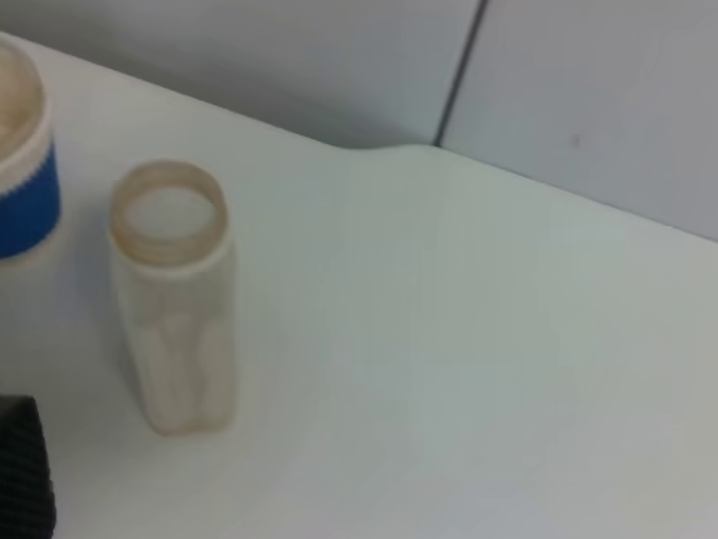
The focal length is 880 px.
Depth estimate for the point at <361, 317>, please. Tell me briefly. 438 mm or so.
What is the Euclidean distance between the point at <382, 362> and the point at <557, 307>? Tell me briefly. Looks like 102 mm.
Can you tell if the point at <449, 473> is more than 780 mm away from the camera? no
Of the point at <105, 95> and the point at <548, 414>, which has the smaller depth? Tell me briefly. The point at <548, 414> is in front.
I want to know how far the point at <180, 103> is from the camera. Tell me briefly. It's roughly 502 mm from the lens.
